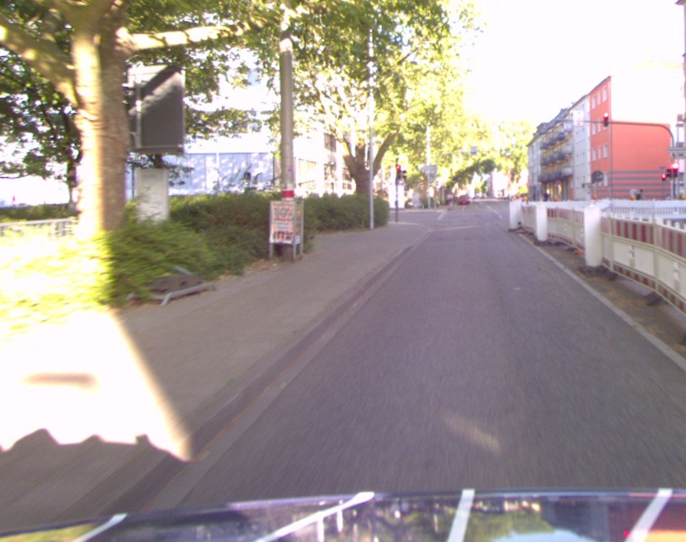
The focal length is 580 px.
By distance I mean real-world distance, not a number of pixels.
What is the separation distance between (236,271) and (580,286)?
20.1ft

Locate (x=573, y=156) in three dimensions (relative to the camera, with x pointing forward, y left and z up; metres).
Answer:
(69.55, -29.78, 14.54)

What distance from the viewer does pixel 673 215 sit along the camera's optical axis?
26.3 metres

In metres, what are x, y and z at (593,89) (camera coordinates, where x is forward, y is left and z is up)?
(54.90, -26.07, 18.85)

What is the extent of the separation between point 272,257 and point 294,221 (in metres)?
1.00

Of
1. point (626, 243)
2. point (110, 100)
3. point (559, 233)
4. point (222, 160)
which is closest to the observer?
point (626, 243)

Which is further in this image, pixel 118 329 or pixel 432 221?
pixel 432 221

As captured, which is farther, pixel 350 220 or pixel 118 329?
pixel 350 220

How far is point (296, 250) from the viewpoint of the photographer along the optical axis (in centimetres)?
1227

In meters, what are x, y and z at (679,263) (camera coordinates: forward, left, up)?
(5.63, -3.59, 0.05)

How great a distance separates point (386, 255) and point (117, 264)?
7.73 m

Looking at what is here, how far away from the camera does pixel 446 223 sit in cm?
3069

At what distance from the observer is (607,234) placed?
354 inches

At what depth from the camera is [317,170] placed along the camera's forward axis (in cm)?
6622

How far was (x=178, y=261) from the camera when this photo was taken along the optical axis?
9009mm

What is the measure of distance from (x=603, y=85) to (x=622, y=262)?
50695 millimetres

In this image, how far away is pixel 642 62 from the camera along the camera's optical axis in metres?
49.3

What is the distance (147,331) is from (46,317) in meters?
1.01

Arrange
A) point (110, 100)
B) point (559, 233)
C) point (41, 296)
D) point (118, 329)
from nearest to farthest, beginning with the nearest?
point (41, 296), point (118, 329), point (110, 100), point (559, 233)

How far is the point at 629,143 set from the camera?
158 ft

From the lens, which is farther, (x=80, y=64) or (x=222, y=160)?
(x=222, y=160)

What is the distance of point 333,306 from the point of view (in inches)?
329

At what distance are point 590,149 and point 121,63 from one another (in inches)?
2305
